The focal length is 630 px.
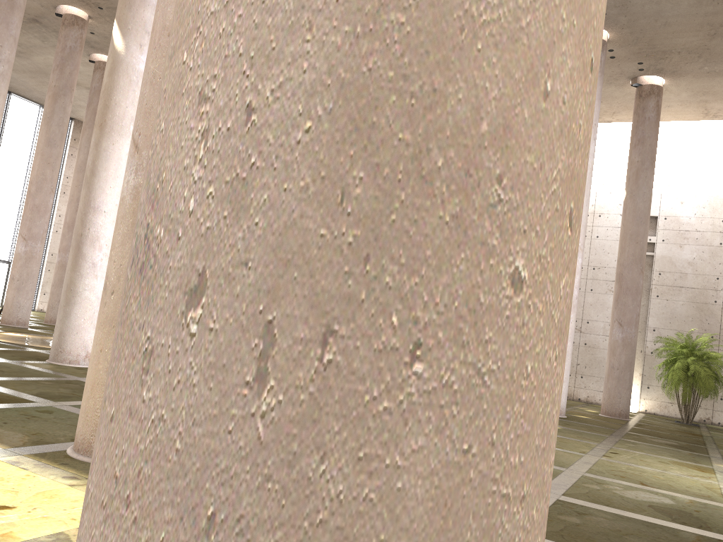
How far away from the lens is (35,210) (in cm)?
1990

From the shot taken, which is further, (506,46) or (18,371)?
(18,371)

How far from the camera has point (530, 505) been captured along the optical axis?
2.99ft

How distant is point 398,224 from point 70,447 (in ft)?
18.6

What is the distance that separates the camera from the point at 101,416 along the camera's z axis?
38.6 inches

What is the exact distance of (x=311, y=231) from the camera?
31.5 inches

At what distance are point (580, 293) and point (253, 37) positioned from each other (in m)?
25.2

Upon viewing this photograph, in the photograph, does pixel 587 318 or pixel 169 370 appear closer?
pixel 169 370

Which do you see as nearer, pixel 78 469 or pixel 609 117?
pixel 78 469

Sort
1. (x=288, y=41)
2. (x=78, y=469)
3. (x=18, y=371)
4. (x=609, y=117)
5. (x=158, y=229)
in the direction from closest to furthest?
1. (x=288, y=41)
2. (x=158, y=229)
3. (x=78, y=469)
4. (x=18, y=371)
5. (x=609, y=117)

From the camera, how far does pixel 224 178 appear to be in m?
0.85

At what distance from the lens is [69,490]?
4464 mm

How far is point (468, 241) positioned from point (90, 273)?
12.2m

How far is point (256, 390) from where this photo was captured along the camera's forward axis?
79cm

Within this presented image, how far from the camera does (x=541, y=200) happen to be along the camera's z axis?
90 cm

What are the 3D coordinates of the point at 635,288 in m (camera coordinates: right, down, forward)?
(8.22, 0.54, 18.77)

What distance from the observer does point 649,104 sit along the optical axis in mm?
19336

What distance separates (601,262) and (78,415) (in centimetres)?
2135

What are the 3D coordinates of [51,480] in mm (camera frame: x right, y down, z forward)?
(-2291, 1549, 4633)

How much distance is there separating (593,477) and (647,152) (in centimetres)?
1397

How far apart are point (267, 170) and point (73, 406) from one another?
308 inches

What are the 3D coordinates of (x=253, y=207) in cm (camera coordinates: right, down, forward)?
(-14, -8, 82)

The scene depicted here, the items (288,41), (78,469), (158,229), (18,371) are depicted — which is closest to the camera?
(288,41)
